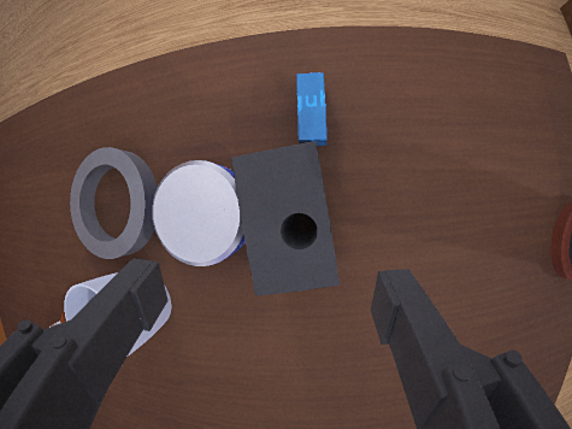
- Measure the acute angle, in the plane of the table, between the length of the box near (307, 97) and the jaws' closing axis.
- Roughly 87°
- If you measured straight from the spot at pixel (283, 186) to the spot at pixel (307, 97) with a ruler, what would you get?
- Roughly 0.09m
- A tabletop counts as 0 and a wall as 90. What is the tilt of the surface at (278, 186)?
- Roughly 0°
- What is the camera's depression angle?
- Roughly 82°
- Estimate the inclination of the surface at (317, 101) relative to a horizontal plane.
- Roughly 0°
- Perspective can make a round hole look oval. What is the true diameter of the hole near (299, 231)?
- Roughly 0.02m
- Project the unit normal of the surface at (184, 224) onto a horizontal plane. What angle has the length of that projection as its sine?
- Roughly 0°
